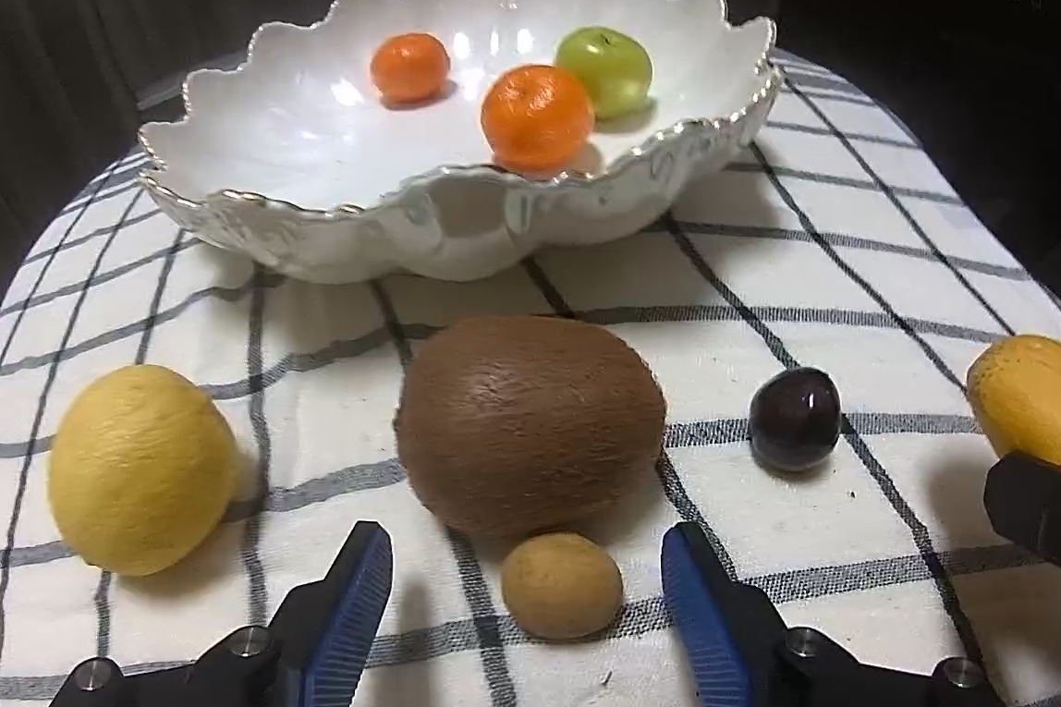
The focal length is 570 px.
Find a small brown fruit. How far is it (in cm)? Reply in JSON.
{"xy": [524, 424], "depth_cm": 11.6}
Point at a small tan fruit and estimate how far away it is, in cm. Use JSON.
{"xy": [560, 583], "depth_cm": 11.5}
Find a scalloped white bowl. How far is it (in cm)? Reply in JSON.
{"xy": [288, 166], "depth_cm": 26.0}
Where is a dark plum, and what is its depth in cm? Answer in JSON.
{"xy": [797, 408], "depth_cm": 13.8}
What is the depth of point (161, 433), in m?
0.119
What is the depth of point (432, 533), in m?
0.148
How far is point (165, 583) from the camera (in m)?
0.140
